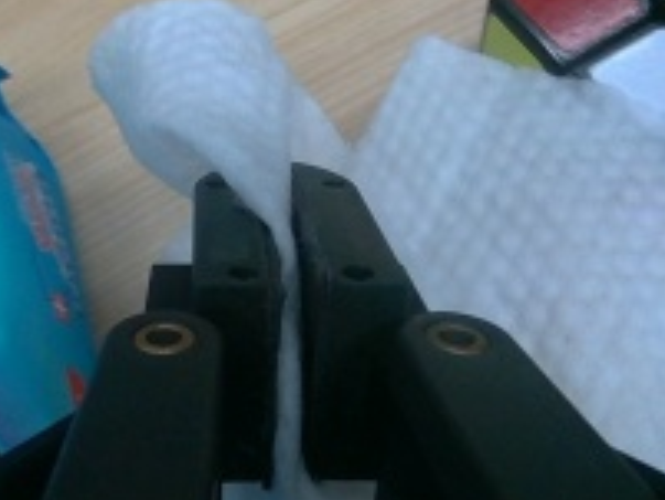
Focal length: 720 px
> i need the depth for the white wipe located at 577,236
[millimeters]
98 millimeters
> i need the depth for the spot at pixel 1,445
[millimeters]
101 millimeters
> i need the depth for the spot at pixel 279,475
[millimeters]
83 millimeters
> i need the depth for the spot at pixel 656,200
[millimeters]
98 millimeters
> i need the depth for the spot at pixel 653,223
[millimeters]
98 millimeters
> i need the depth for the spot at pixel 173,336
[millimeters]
70 millimeters
